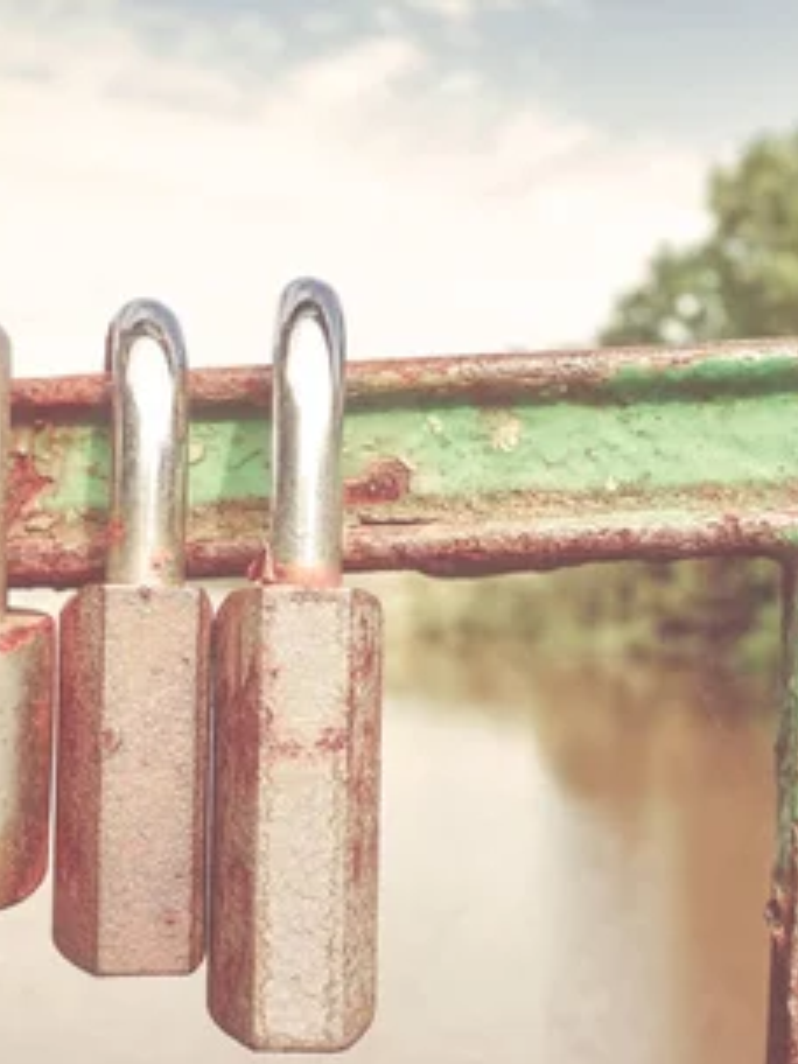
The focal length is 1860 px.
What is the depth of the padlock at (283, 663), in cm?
26.7
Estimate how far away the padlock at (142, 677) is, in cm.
27.6
